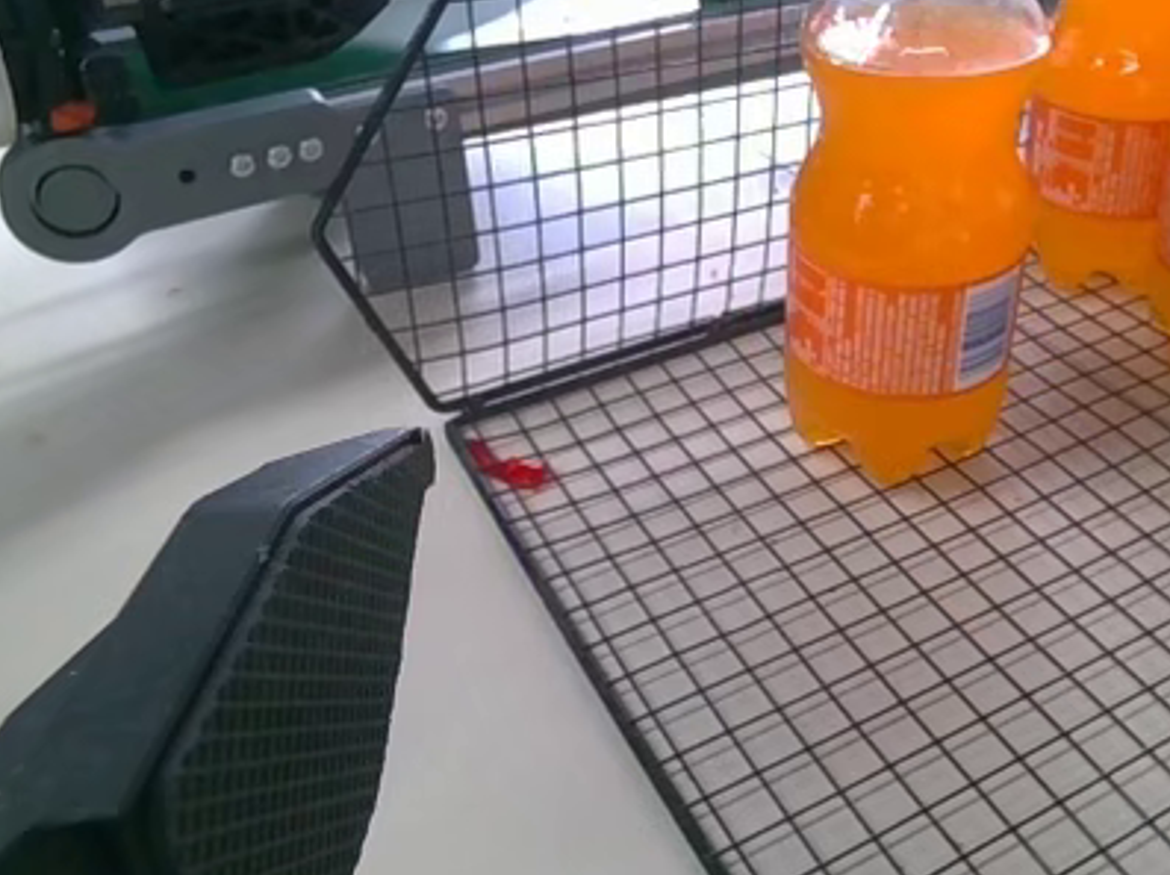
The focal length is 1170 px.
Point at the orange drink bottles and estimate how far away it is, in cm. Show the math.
Pixel: (915, 175)
Edges: (812, 148), (1024, 162)
Size in pixels = √((1024 − 812)² + (162 − 148)²) = 212 px
True size ≈ 5.3 cm
Distance from the camera = focal length × true size ÷ size in pixels = 1170 × 5.3 ÷ 212 = 29.2 cm
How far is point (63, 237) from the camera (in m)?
0.34
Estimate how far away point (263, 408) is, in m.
0.37
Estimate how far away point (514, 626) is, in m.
0.29
